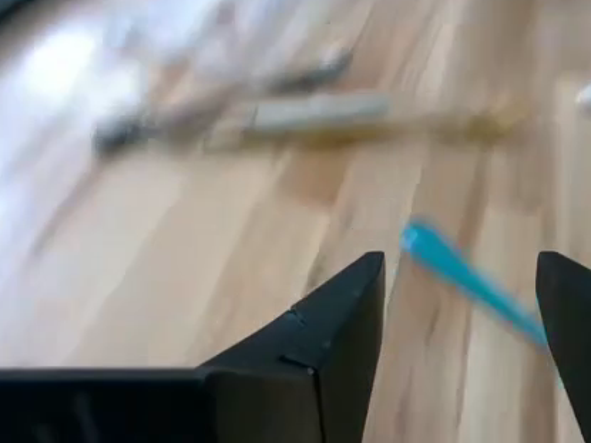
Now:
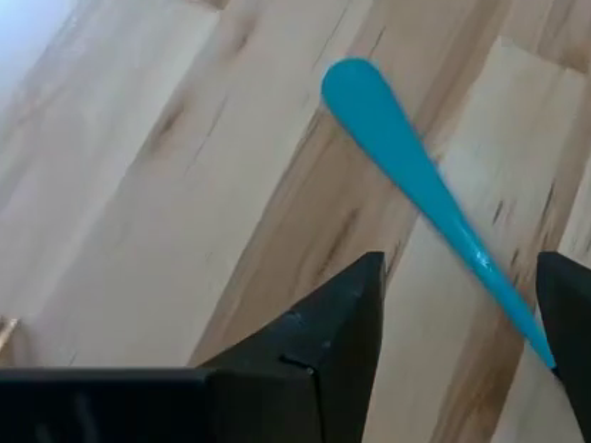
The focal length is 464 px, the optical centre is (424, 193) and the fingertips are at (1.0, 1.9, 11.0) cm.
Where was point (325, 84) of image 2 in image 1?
[401, 240]
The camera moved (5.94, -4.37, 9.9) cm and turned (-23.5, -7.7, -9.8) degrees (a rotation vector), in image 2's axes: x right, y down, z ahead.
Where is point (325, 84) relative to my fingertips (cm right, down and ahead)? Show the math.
Same point in image 1: (401, 240)
Lens distortion: small
With the camera's turn undone = (401, 240) rotated by (23.5, 7.7, 9.8) degrees = (473, 46)
Disparity in x = 473 - 325 = 148 px
Pixels from centre = 473 - 424 = 49 px
Depth = (focal length * move right - pixels from centre * move ahead) / disparity = (464 * 5.94 - 49 * 9.9) / 148 = (2756.16 - 485.1) / 148 = 2271.06 / 148 = 15.3 cm
Right of the camera = (x - centre x) * depth / focal length = (325 - 424) * 15.3 / 464 = -3.3 cm
Down from the camera = (y - centre y) * depth / focal length = (84 - 193) * 15.3 / 464 = -3.6 cm
From the fingertips = (right, down, depth) - fingertips = (-3.3, -3.6, 15.3) - (1.0, 1.9, 11.0) = (-4.3, -5.5, 4.3) cm
Between the fingers? no
